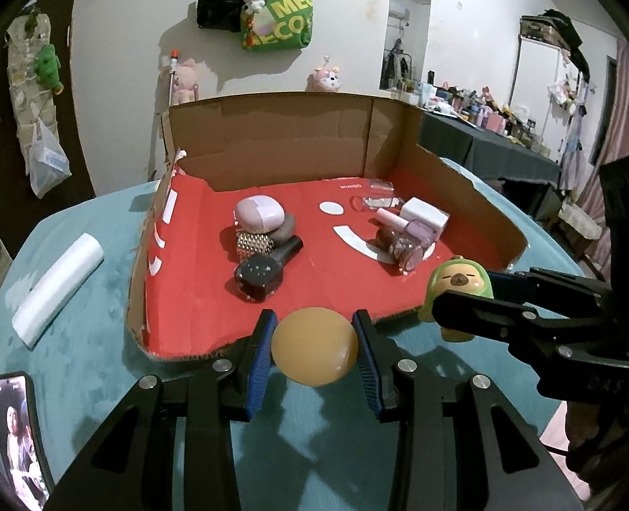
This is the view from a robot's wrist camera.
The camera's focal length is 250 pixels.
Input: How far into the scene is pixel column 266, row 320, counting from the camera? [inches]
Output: 4.2
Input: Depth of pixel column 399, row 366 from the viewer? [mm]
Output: 75
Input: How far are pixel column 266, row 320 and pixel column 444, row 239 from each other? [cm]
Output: 27.2
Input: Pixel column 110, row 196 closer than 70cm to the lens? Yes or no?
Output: Yes.
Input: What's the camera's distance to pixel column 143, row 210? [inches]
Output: 12.0
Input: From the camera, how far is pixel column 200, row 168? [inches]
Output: 12.0
